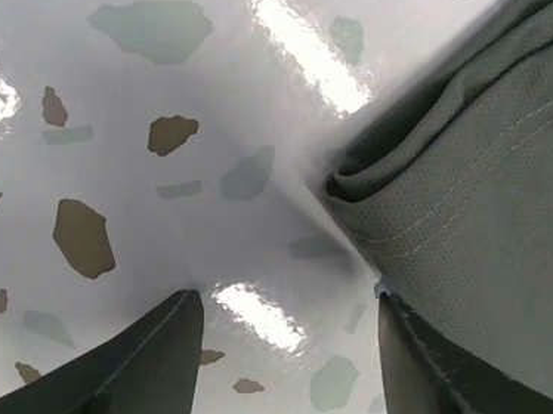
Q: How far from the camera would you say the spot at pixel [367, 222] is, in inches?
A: The spot at pixel [367, 222] sits about 5.8 inches away.
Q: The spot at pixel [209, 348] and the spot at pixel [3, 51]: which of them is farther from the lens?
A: The spot at pixel [209, 348] is the farther one.
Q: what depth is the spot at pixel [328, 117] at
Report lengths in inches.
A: I'd say 5.7 inches.
